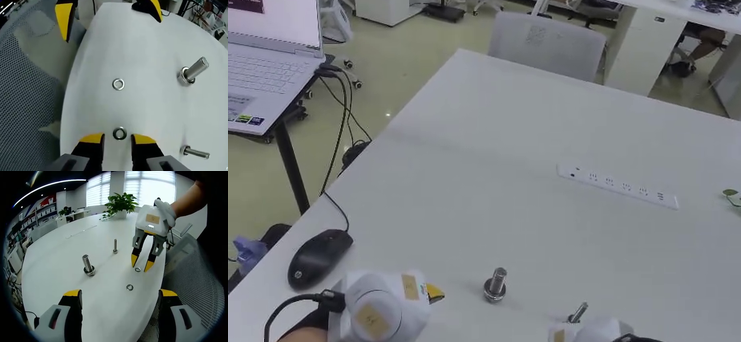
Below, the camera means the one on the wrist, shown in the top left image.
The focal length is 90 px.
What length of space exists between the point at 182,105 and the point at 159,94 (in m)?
0.050

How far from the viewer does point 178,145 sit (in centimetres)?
10.5

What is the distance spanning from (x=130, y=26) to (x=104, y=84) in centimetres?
17.8

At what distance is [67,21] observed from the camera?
0.076m

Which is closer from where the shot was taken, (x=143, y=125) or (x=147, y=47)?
(x=143, y=125)

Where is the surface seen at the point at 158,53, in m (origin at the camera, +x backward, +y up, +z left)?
(-0.173, 0.067, -0.092)

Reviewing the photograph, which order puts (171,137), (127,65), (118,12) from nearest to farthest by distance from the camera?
(171,137)
(127,65)
(118,12)

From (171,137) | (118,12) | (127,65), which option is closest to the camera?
(171,137)

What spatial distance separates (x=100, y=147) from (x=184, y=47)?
283 millimetres

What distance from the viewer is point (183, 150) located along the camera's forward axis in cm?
9.6

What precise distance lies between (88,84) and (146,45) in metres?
0.143

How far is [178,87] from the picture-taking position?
14.4 cm

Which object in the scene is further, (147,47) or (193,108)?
(147,47)

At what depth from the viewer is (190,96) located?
0.137 meters

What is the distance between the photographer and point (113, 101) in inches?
5.45

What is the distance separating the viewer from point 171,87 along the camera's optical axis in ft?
0.473

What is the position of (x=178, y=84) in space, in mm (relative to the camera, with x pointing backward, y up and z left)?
(-146, 4, -120)

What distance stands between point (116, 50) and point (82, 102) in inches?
4.52

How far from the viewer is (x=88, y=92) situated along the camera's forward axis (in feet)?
0.477

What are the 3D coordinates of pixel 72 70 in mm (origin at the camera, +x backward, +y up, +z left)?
(-163, 29, 77)

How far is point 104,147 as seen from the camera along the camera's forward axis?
0.113 meters

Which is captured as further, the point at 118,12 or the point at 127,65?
the point at 118,12

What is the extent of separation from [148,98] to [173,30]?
0.815ft
